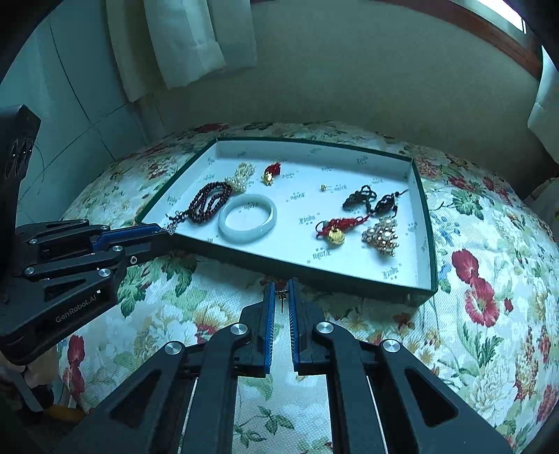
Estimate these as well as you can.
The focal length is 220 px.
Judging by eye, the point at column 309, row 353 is 6.9 cm from the camera.
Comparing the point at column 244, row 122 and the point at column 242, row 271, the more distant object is the point at column 244, row 122.
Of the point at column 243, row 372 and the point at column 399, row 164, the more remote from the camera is the point at column 399, row 164.
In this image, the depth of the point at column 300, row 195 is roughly 27.2 cm.
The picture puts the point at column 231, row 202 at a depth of 26.2 cm.
